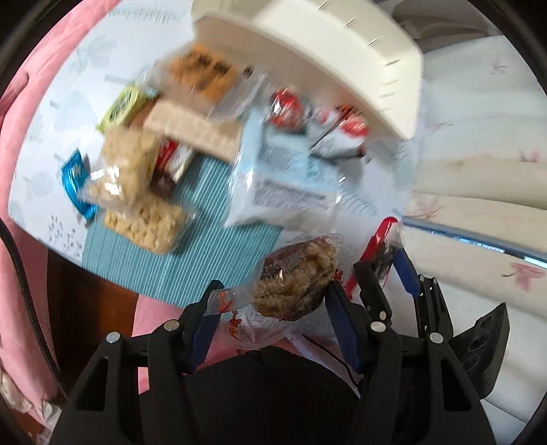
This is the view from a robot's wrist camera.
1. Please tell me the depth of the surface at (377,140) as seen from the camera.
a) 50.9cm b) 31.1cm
b
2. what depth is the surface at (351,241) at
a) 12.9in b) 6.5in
a
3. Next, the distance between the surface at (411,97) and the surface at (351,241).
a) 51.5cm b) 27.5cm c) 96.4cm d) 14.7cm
b
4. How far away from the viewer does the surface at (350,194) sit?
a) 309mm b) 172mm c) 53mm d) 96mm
a
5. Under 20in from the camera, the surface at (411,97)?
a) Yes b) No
a
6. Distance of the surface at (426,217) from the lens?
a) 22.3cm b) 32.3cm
b
